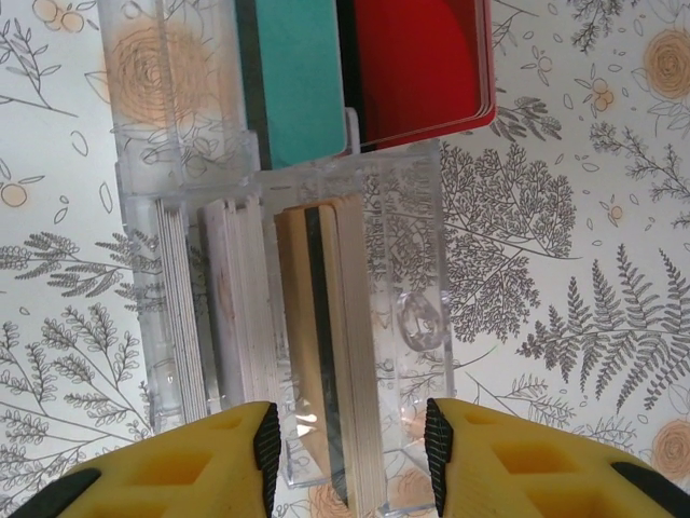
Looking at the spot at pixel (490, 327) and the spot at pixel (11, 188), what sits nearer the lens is the spot at pixel (11, 188).
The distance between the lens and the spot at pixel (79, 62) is 0.176 m.
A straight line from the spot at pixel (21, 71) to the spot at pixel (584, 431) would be 0.338 m long.
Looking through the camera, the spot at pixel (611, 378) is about 0.251 m away.
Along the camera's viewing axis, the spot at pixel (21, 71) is 0.171 m out.
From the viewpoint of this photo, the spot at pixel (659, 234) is 0.251 m away.
